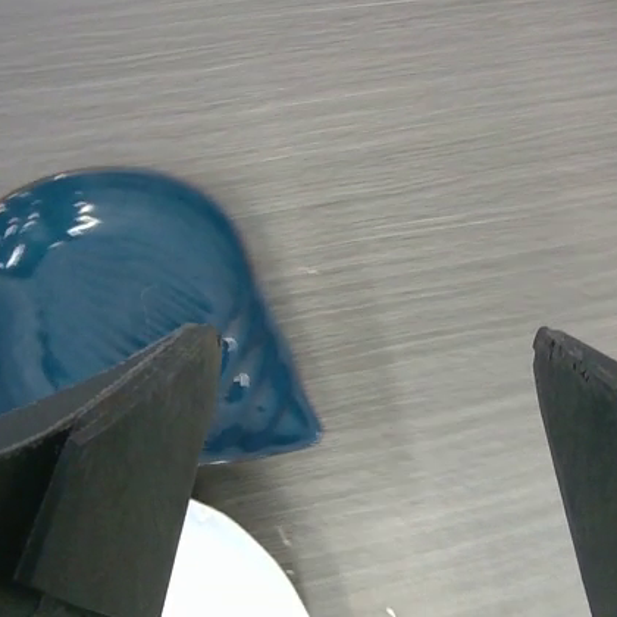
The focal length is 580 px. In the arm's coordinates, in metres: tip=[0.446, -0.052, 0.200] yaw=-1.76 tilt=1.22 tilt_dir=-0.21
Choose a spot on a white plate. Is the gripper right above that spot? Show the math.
White plate: at (225, 576)
Where the gripper would land: (357, 409)
Offset right in the picture ≈ -0.059 m
Offset up in the picture ≈ -0.078 m
Picture right, in the arm's axes = (cos(yaw), sin(yaw)) = (cos(-1.76), sin(-1.76)) = (-0.188, -0.982)
Picture up, in the arm's axes = (-sin(yaw), cos(yaw)) = (0.982, -0.188)
Move = offset right × picture right + offset up × picture up = -0.059 × (-0.188, -0.982) + (-0.078) × (0.982, -0.188) = (-0.066, 0.073) m
Goal = tip + move = (0.446, -0.052) + (-0.066, 0.073) = (0.380, 0.021) m
Length of the move = √((-0.066)² + 0.073²) = 0.098 m
Lined up (within 0.02 m)? 0.098 ≥ 0.02, so no
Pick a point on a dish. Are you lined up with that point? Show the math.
Dish: at (90, 263)
Where the gripper would land: (357, 409)
Offset right in the picture ≈ -0.148 m
Offset up in the picture ≈ 0.076 m
Picture right, in the arm's axes = (cos(yaw), sin(yaw)) = (cos(-1.76), sin(-1.76)) = (-0.188, -0.982)
Picture up, in the arm's axes = (-sin(yaw), cos(yaw)) = (0.982, -0.188)
Move = offset right × picture right + offset up × picture up = -0.148 × (-0.188, -0.982) + 0.076 × (0.982, -0.188) = (0.102, 0.131) m
Goal = tip + move = (0.446, -0.052) + (0.102, 0.131) = (0.548, 0.079) m
Length of the move = √(0.102² + 0.131²) = 0.166 m
Lined up (within 0.02 m)? 0.166 ≥ 0.02, so no
